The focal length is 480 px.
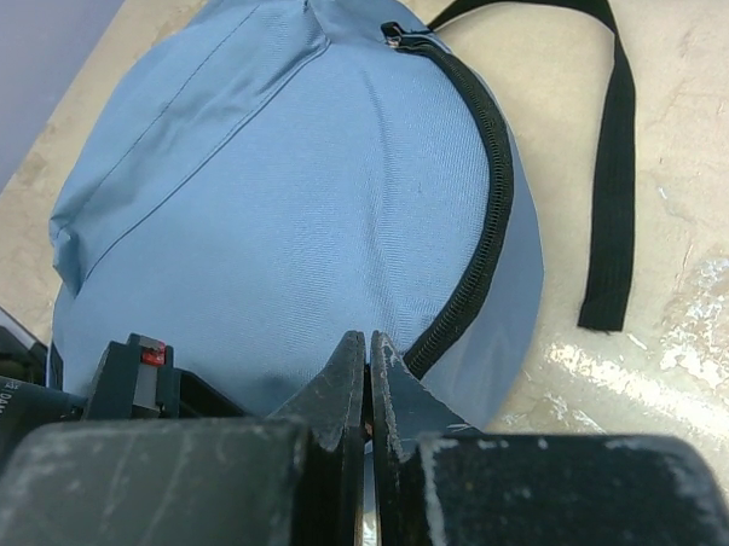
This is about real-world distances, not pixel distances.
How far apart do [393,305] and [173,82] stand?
0.636 ft

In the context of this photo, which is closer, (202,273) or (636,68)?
(202,273)

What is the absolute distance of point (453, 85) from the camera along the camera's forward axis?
0.223 metres

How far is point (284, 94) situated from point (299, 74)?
0.045 ft

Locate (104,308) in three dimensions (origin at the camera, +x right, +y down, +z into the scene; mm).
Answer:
(-144, 20, 264)

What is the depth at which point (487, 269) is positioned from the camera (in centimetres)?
18.7

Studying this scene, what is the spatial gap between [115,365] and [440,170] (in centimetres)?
14.8

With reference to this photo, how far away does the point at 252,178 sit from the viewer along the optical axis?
0.248m

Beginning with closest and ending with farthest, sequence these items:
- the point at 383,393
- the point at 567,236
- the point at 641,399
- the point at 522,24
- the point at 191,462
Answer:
the point at 191,462
the point at 383,393
the point at 641,399
the point at 567,236
the point at 522,24

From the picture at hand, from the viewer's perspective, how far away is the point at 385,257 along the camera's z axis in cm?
20.7

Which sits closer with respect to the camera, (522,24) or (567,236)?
(567,236)

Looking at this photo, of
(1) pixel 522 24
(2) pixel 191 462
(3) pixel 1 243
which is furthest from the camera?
(3) pixel 1 243

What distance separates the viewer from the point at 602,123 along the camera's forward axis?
0.331 meters

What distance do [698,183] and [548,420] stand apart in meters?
0.178

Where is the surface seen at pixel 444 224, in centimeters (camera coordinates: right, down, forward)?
(3.4, -2.1, 20.3)

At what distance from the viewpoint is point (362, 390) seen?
0.318ft

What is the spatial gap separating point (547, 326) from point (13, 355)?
49.8 centimetres

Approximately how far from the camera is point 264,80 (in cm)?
26.4

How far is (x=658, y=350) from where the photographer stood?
273 millimetres

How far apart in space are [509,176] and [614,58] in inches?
8.78

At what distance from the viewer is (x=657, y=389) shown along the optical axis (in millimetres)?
267

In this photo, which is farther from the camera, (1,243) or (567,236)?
(1,243)

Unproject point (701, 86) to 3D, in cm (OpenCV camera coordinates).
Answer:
(22.6, -12.5, 31.3)
